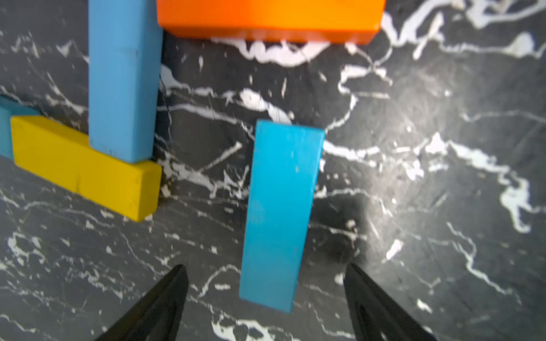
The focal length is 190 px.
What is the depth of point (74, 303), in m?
0.16
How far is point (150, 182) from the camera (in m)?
0.10
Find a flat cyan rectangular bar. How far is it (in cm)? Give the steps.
Location: (281, 212)
Edges: (264, 305), (291, 125)
Apparent size = √((291 − 264)² + (305 − 125)²) = 182 px
Real size ≈ 8.8 cm
Depth = focal length × real size / apparent size = 190 × 8.8 / 182 = 9.2 cm
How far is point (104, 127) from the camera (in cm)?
9.4
